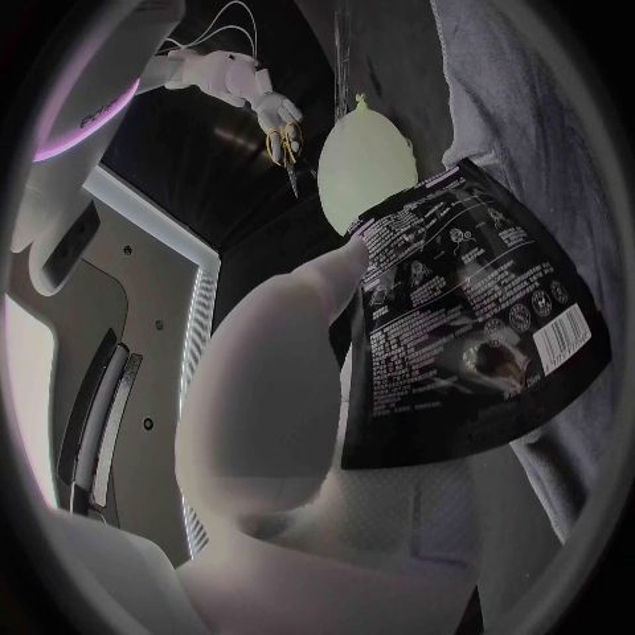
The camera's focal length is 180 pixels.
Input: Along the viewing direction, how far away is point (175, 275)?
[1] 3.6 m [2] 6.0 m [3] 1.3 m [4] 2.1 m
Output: 3
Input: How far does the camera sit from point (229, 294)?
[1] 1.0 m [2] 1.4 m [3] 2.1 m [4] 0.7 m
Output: 2
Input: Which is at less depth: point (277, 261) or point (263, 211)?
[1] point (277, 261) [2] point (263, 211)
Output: 1
